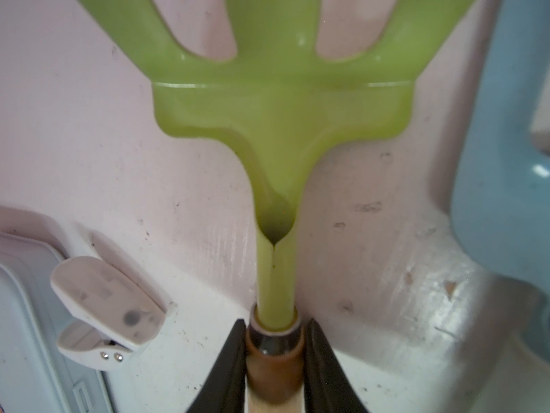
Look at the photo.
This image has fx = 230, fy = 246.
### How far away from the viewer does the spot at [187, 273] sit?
11.3 cm

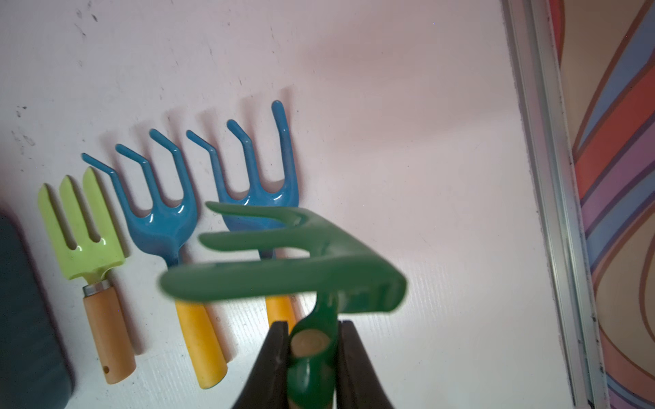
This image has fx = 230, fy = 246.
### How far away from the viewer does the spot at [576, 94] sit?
17.6 cm

